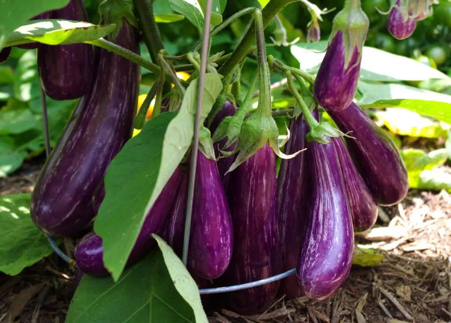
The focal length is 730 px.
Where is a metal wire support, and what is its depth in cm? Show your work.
Position in the image: (247, 284)
Opposite edges: (201, 293), (295, 272)
Apparent size = √((295 - 201)² + (293 - 272)²) = 96 px
Physical size ≈ 6.8 cm
Distance = focal length × physical size / apparent size = 730 × 6.8 / 96 = 51.7 cm
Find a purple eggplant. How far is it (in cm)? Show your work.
Position in the image: (88, 144)
Opposite edges: (48, 234), (136, 30)
Apparent size = √((136 - 48)² + (234 - 30)²) = 222 px
Physical size ≈ 17.6 cm
Distance = focal length × physical size / apparent size = 730 × 17.6 / 222 = 57.9 cm
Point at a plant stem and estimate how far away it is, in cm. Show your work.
Position in the image: (263, 66)
Opposite edges: (257, 9), (266, 116)
Apparent size = √((266 - 257)² + (116 - 9)²) = 107 px
Physical size ≈ 7.1 cm
Distance = focal length × physical size / apparent size = 730 × 7.1 / 107 = 48.4 cm
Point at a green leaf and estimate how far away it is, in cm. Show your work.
Position in the image: (146, 172)
Opposite edges: (103, 259), (208, 73)
Apparent size = √((208 - 103)² + (259 - 73)²) = 214 px
Physical size ≈ 12.7 cm
Distance = focal length × physical size / apparent size = 730 × 12.7 / 214 = 43.3 cm
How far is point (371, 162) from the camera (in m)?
0.553
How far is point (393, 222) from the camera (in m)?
0.749
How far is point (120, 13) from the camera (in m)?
0.582
